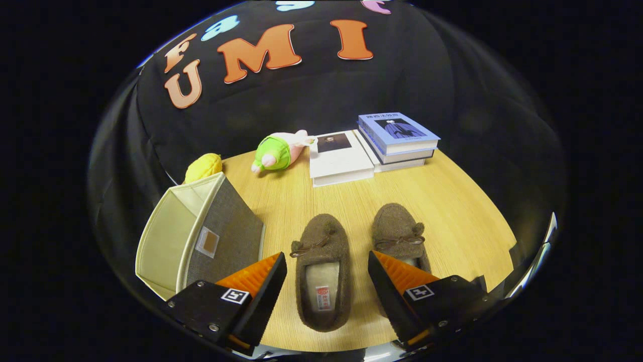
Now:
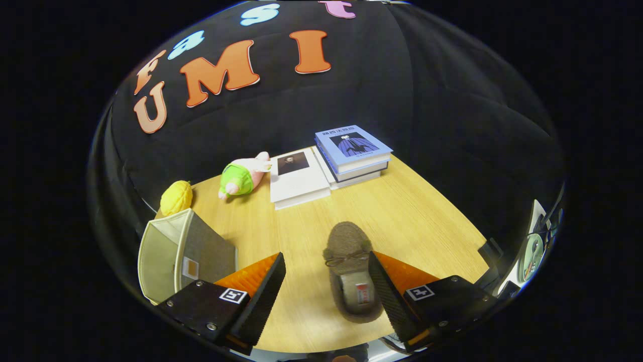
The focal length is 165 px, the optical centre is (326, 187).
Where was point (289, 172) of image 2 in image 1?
[330, 150]
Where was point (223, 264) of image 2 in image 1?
[247, 241]
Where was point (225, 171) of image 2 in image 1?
[261, 143]
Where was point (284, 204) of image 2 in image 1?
[323, 182]
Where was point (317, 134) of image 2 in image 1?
[361, 117]
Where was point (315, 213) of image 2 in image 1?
[357, 194]
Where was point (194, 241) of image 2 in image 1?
[220, 208]
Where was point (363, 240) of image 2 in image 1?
[415, 223]
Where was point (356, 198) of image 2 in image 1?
[400, 183]
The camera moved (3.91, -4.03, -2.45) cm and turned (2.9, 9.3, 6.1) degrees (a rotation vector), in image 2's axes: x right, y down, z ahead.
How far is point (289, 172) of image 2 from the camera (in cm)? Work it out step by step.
Same point in image 1: (330, 150)
Lens distortion: too large to triangulate
Estimated depth ≈ 49.9 cm
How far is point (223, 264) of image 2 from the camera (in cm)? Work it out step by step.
Same point in image 1: (247, 241)
Lens distortion: too large to triangulate
Estimated depth ≈ 24.8 cm
